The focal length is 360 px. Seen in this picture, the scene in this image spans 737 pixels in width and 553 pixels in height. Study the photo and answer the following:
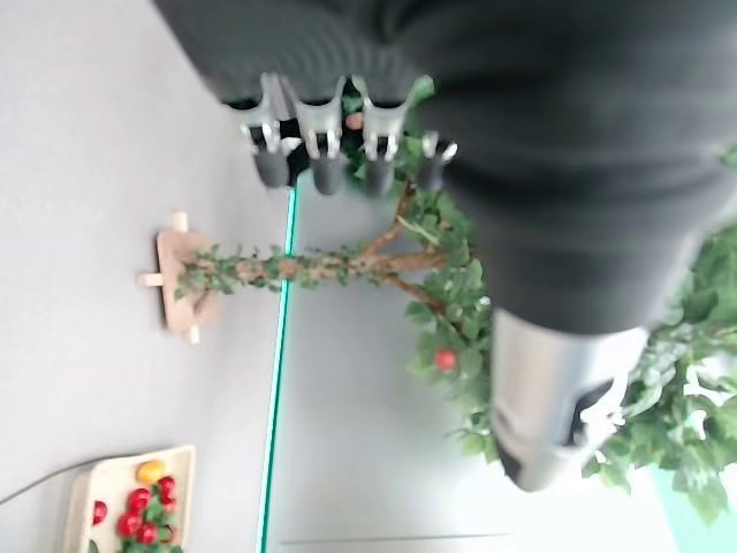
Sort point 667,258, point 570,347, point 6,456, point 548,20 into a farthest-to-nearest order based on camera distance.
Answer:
point 6,456
point 570,347
point 667,258
point 548,20

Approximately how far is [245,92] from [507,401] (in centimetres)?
13.6

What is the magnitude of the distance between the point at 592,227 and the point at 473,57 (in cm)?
3.9

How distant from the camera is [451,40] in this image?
6.2 centimetres

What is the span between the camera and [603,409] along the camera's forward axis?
4.77 inches

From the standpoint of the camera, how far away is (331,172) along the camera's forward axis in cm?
16.9

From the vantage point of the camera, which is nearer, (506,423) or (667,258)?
(667,258)

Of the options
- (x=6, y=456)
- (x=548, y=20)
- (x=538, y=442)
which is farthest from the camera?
(x=6, y=456)

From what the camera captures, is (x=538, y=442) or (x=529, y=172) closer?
(x=529, y=172)

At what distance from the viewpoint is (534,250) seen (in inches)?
3.28

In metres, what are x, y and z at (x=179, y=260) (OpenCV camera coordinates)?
(-0.680, -0.125, 1.240)

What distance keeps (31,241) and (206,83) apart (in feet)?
3.35

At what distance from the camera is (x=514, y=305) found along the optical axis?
3.97 inches

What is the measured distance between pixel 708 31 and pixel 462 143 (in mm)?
42

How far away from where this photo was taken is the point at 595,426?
12.8cm

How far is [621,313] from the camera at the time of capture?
0.09m

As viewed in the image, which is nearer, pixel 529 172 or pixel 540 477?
pixel 529 172

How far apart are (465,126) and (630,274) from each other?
47 millimetres

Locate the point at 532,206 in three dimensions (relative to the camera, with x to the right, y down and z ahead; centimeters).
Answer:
(3.2, -1.9, 7.5)

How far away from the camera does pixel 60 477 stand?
0.85m

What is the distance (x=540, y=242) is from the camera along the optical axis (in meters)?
0.08

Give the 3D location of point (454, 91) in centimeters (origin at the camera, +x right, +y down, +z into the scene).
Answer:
(1.5, -3.9, 6.9)
